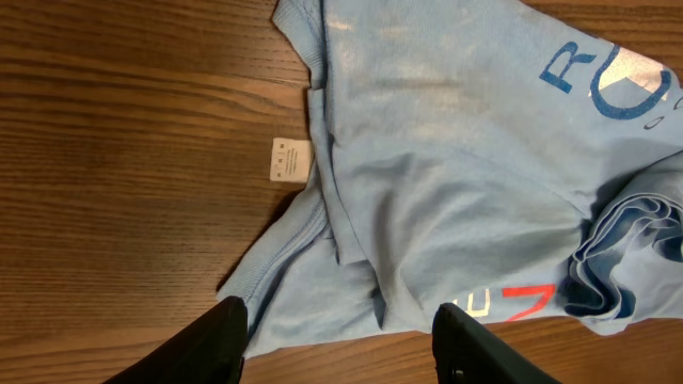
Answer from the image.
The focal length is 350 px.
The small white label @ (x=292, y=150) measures 2.4 centimeters across.
